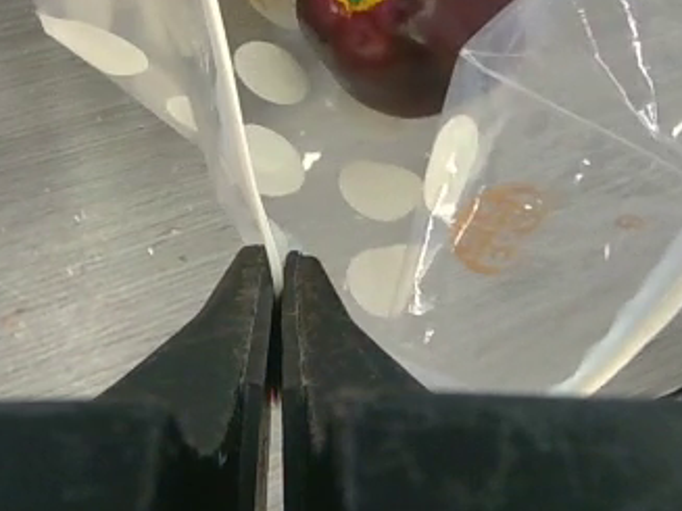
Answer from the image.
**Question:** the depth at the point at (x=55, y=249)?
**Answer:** About 33.1 centimeters.

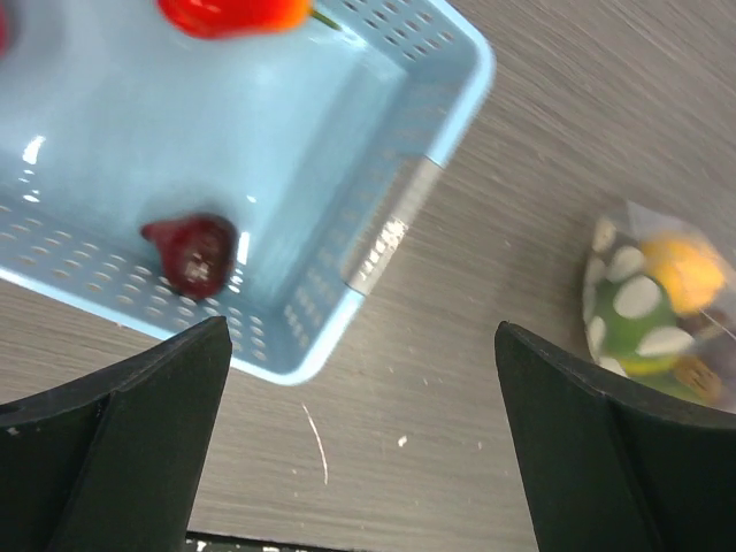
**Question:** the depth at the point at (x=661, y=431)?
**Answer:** About 6.6 centimeters.

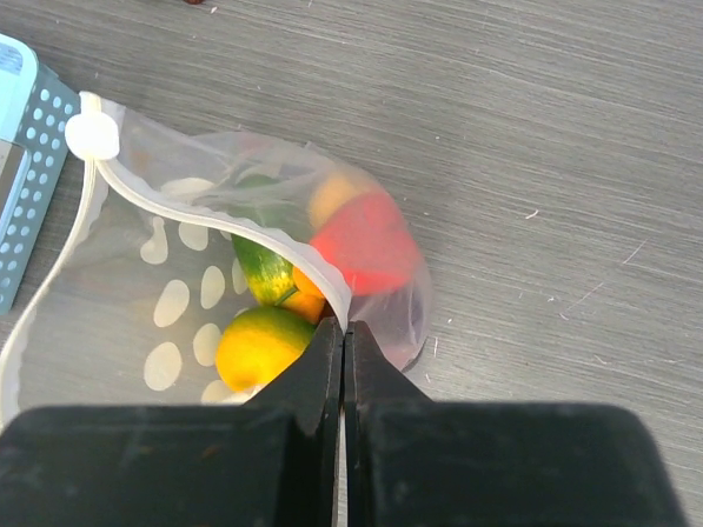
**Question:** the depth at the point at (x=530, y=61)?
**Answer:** About 38.9 centimeters.

